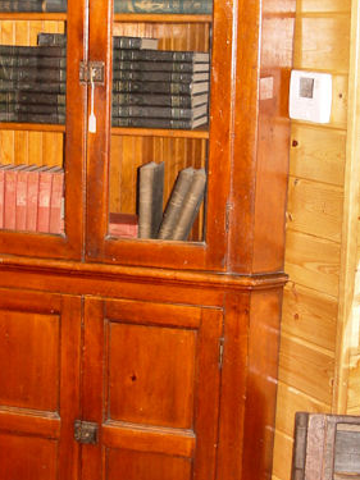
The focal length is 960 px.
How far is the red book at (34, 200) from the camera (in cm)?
240.0
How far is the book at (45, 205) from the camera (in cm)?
239.6
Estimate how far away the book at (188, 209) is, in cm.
230.1
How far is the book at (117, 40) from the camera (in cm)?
229.3
